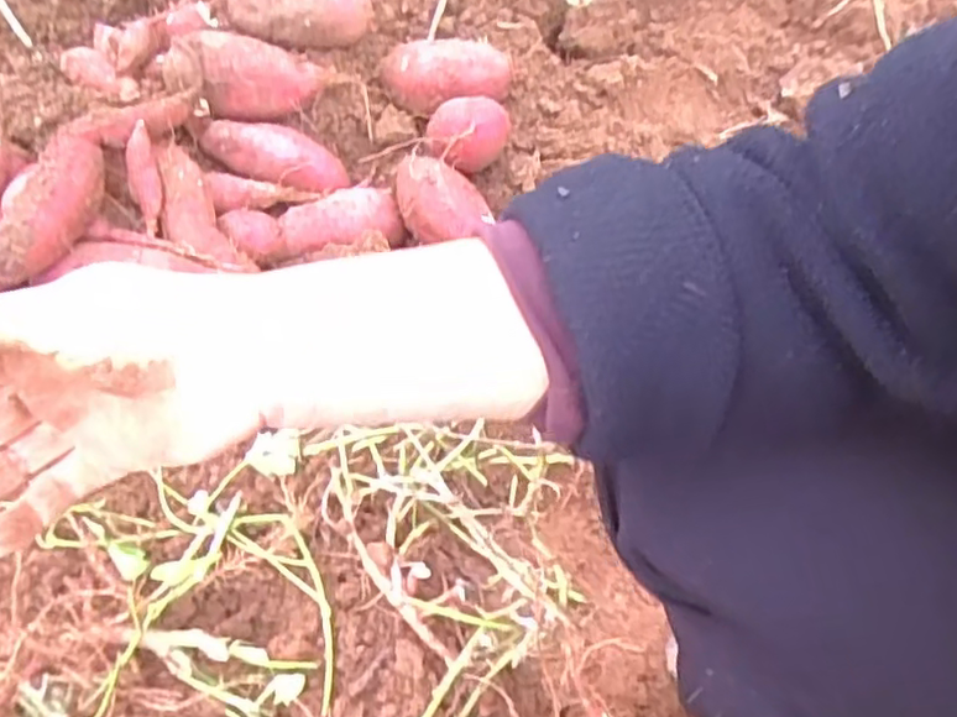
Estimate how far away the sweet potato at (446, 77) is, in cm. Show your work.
Opposite edges: (383, 86), (510, 59)
Actual span: about 14.0 cm
Span in pixels = sqrt((510 - 383)^2 + (86 - 59)^2) = 130 px
Focal length: about 790 px
Depth = focal length * actual span / span in pixels = 790 * 14.0 / 130 = 85.1 cm
